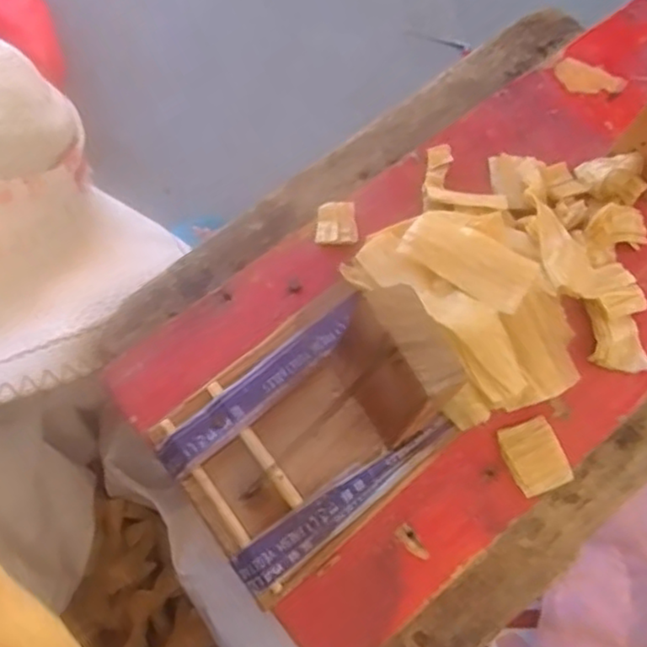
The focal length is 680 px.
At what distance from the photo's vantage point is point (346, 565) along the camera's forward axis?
0.285 meters

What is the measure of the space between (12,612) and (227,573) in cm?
23.7

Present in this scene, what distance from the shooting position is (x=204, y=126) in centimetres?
90.9

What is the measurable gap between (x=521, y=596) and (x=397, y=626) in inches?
2.30

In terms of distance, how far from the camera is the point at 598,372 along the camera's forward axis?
12.50 inches

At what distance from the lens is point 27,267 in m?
0.362

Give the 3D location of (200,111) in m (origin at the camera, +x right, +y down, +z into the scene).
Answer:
(-0.166, -0.285, 0.910)

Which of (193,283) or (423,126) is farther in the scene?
(423,126)

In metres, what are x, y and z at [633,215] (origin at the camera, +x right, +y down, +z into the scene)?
(0.154, -0.054, 0.336)

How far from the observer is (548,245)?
0.308 meters

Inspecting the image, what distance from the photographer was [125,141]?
86.5cm

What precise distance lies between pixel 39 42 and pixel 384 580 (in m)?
0.819

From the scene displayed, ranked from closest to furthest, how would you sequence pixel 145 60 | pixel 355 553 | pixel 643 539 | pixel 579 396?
1. pixel 355 553
2. pixel 579 396
3. pixel 643 539
4. pixel 145 60

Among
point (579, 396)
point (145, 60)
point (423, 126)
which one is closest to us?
point (579, 396)

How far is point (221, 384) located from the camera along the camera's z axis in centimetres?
28.8

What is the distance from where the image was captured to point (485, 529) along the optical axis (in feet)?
0.961

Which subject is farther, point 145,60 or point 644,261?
point 145,60

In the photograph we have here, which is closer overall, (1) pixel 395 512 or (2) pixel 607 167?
(1) pixel 395 512

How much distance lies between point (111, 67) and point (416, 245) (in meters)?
0.726

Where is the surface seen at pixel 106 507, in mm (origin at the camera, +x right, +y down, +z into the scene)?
(-145, 123, 453)

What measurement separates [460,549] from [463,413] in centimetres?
6.0

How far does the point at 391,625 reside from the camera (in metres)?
0.278

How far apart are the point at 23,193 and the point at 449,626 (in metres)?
0.295
